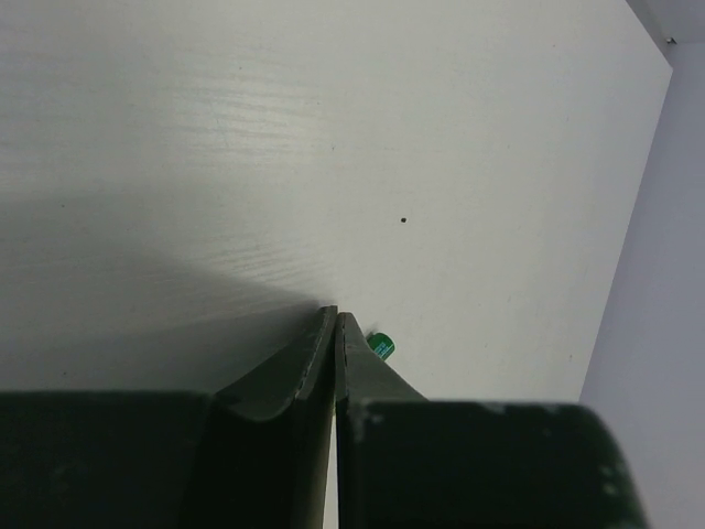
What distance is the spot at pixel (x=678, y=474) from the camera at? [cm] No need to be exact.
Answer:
72 cm
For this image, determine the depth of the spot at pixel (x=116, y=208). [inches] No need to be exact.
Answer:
3 in
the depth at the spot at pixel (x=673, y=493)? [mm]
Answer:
726 mm
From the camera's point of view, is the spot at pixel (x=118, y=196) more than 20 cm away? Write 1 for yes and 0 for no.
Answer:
0
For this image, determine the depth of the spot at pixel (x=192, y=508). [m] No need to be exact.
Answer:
0.03 m
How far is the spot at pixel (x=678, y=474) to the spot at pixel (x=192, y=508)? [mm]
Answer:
942 mm
